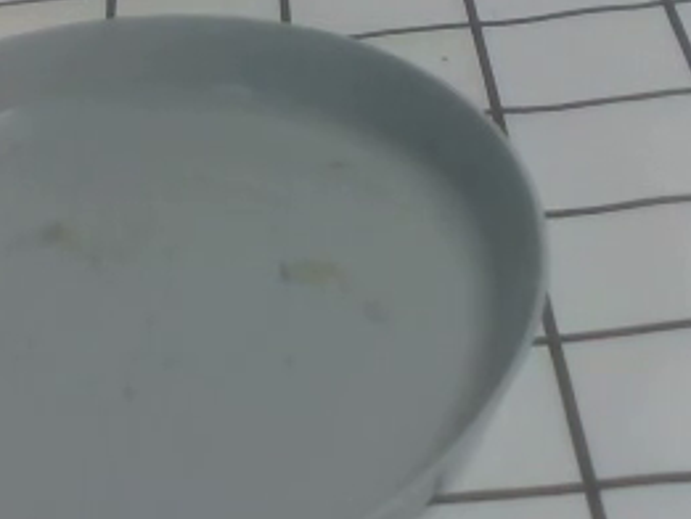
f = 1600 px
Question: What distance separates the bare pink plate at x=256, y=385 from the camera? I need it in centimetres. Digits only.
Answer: Not found.

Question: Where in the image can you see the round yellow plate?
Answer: Can't see any round yellow plate.

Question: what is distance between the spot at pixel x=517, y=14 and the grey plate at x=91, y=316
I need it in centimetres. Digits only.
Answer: 16.7

